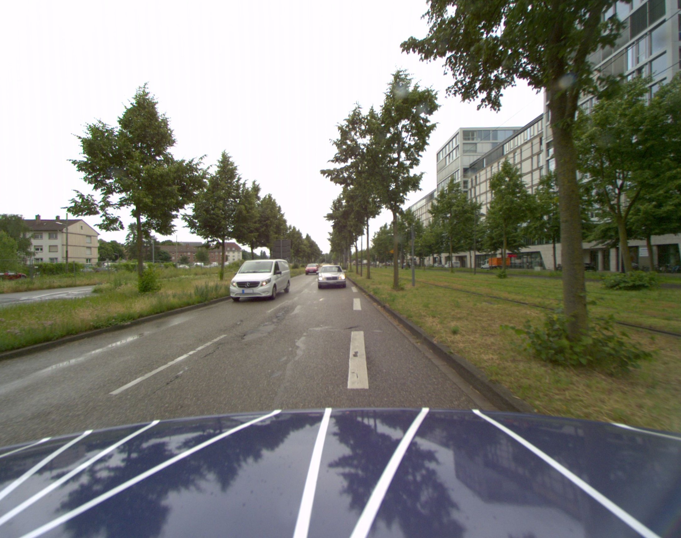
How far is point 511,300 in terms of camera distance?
39.2ft

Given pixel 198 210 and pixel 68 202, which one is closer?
pixel 68 202

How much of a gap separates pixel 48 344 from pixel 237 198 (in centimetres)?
1976

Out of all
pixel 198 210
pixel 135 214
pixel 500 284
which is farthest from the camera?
pixel 198 210

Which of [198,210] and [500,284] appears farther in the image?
[198,210]

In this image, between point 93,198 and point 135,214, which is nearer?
point 93,198

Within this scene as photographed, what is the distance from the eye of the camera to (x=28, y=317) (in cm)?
748

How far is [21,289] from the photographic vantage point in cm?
1622

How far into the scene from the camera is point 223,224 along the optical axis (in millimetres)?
21449

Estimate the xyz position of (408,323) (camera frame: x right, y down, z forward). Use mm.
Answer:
(1711, 1387, 7469)

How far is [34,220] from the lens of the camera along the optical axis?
6378 centimetres

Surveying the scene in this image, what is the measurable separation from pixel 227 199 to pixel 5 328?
18140 mm

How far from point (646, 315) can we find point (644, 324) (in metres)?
1.41

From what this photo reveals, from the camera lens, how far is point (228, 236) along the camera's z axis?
76.8 ft

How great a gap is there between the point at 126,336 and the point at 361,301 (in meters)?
8.85

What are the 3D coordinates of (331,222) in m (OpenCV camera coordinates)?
(-1.17, -5.50, 33.97)

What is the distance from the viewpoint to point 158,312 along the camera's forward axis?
8.82 metres

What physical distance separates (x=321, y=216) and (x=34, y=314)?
88.0ft

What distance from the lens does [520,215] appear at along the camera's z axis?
22139 millimetres

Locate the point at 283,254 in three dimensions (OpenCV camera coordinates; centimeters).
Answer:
(-772, -186, 3812)

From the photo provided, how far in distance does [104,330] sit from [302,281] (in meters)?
19.2

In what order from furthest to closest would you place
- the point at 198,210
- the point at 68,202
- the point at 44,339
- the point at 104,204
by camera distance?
1. the point at 198,210
2. the point at 104,204
3. the point at 68,202
4. the point at 44,339

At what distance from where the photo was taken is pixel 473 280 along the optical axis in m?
24.7
